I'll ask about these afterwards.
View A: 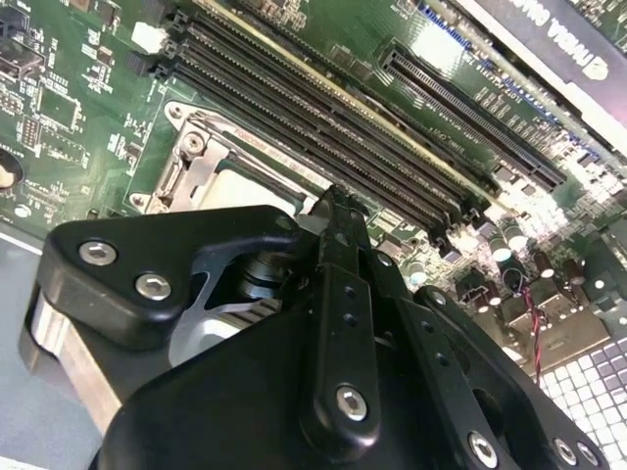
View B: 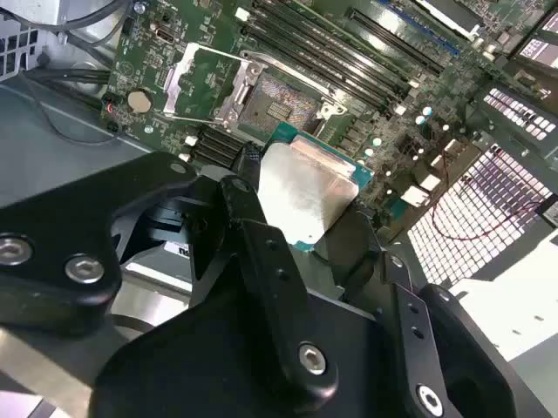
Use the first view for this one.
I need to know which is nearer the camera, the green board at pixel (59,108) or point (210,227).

point (210,227)

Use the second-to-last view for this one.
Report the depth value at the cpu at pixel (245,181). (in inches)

roughly 6.8 inches

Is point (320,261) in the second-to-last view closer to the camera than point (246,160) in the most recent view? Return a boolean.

true

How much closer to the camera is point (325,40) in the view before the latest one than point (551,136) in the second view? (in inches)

3.1 inches

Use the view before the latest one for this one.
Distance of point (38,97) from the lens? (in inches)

roughly 6.5 inches

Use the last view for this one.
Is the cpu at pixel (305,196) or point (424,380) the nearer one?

point (424,380)

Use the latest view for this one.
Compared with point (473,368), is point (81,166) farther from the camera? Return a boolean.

true

